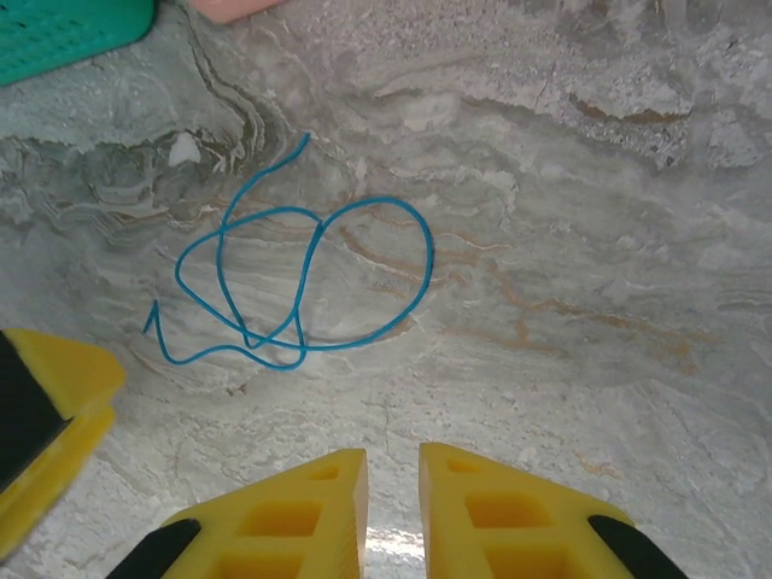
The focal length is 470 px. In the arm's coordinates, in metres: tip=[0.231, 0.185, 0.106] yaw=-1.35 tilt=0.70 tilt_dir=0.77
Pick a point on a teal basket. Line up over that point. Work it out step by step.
Teal basket: at (46, 35)
Where the gripper would land: (489, 414)
Offset right in the image ≈ -0.208 m
Offset up in the image ≈ 0.188 m
Image right, in the arm's axes = (cos(yaw), sin(yaw)) = (cos(-1.35), sin(-1.35)) = (0.219, -0.976)
Image up, in the arm's axes = (-sin(yaw), cos(yaw)) = (0.976, 0.219)
Move = offset right · image right + offset up · image up = -0.208 · (0.219, -0.976) + 0.188 · (0.976, 0.219) = (0.138, 0.244) m
Target = tip + move = (0.231, 0.185) + (0.138, 0.244) = (0.369, 0.429) m
Distance to move = √(0.138² + 0.244²) = 0.280 m
Lined up before moving (within 0.02 m)? 0.280 ≥ 0.02, so no
